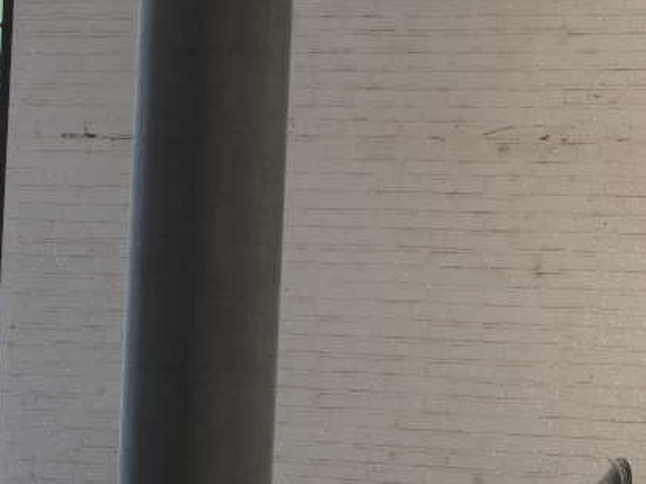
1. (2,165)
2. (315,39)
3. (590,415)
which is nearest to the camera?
(590,415)

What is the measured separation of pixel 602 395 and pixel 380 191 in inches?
49.4

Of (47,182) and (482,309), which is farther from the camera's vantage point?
(47,182)

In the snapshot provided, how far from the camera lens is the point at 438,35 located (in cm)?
587

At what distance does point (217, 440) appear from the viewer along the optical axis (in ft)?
14.8

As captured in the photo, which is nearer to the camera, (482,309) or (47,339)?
(482,309)

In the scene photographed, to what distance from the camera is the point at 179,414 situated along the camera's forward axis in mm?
4515

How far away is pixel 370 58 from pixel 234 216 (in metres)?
1.60

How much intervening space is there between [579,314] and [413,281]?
703mm

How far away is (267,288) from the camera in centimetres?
467

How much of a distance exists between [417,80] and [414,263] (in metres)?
0.77

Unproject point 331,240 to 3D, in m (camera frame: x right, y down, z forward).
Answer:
(0.04, -0.01, 5.91)

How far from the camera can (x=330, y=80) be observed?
5.97m

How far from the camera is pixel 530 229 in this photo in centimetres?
572

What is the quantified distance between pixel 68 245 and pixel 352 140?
1.35 metres

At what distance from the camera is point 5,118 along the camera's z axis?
6.58 meters

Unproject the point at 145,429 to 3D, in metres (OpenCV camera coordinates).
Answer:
(-0.58, 0.62, 4.55)

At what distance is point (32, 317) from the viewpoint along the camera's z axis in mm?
6198

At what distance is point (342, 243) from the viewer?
5897mm

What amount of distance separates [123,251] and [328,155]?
1.00m

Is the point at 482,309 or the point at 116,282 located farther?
the point at 116,282

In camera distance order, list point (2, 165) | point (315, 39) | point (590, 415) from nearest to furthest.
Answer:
point (590, 415) → point (315, 39) → point (2, 165)

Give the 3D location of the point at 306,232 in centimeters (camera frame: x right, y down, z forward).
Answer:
(-7, -4, 594)
